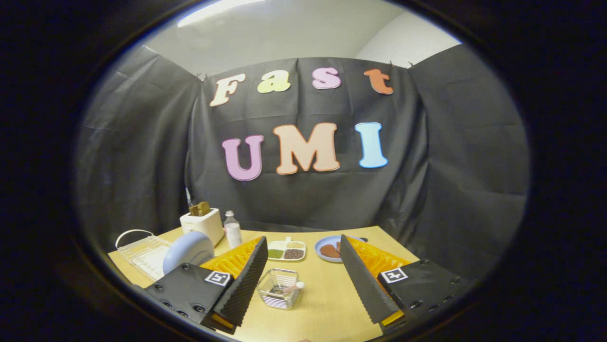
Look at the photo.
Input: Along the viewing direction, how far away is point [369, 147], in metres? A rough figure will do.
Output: 0.82 metres
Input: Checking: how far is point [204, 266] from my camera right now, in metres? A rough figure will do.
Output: 0.07 metres
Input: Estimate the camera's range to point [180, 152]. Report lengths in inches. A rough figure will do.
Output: 30 inches
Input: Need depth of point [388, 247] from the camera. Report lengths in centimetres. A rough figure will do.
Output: 50 centimetres
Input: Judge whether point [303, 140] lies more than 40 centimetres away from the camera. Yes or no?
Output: yes
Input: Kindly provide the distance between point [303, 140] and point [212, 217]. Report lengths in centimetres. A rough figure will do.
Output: 65 centimetres
